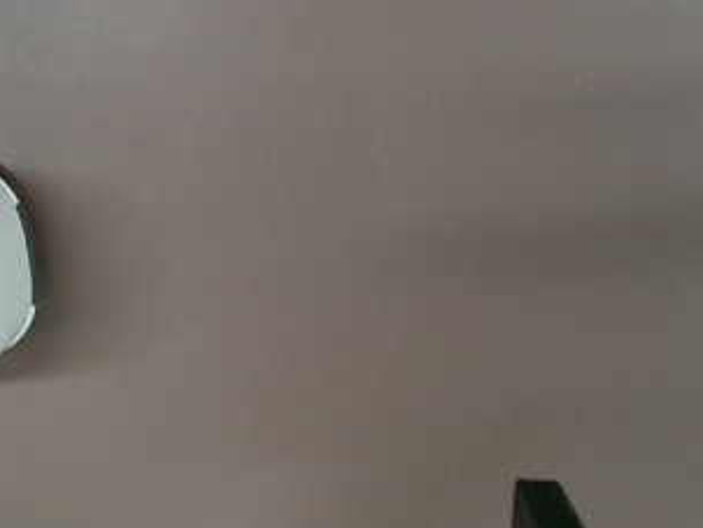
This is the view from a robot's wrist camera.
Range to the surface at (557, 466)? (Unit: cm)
about 65 cm

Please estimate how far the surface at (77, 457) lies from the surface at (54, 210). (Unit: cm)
about 18 cm

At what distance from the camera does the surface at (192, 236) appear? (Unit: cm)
about 60 cm

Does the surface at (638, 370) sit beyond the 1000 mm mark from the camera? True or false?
false

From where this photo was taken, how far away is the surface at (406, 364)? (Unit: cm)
about 63 cm

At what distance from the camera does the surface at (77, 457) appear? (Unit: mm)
about 634 mm

